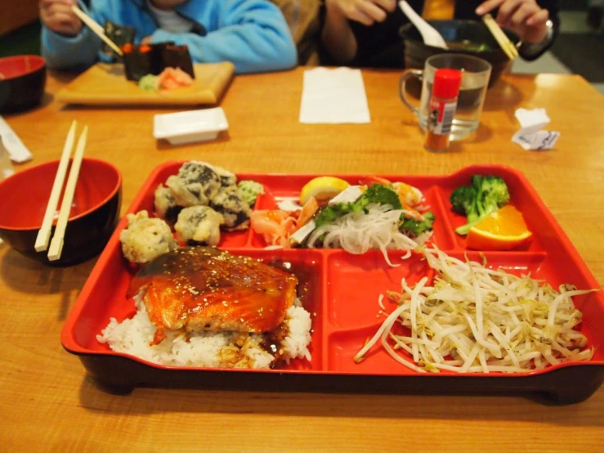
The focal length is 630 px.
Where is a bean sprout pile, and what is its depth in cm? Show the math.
Position in the image: (481, 320)
Edges: (387, 317), (578, 324)
Size in pixels = √((578 - 387)² + (324 - 317)²) = 191 px
Actual size ≈ 14.2 cm
Depth = focal length × actual size / size in pixels = 630 × 14.2 / 191 = 46.8 cm
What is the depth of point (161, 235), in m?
0.521
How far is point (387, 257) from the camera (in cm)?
53.6
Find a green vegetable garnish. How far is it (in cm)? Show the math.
Position in the image: (360, 204)
Edges: (315, 219), (395, 192)
Size in pixels = √((395 - 315)² + (219 - 192)²) = 84 px
Actual size ≈ 7.5 cm
Depth = focal length × actual size / size in pixels = 630 × 7.5 / 84 = 56.2 cm
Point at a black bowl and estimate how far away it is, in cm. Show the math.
Position in the image: (461, 38)
Edges: (403, 39), (516, 44)
Size in pixels = √((516 - 403)² + (44 - 39)²) = 113 px
Actual size ≈ 15.6 cm
Depth = focal length × actual size / size in pixels = 630 × 15.6 / 113 = 87.0 cm
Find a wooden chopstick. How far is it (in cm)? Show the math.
Position in the image: (68, 199)
Edges: (51, 260), (86, 126)
Size in pixels = √((86 - 51)² + (260 - 126)²) = 138 px
Actual size ≈ 11.5 cm
Depth = focal length × actual size / size in pixels = 630 × 11.5 / 138 = 52.5 cm
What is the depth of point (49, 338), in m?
0.486
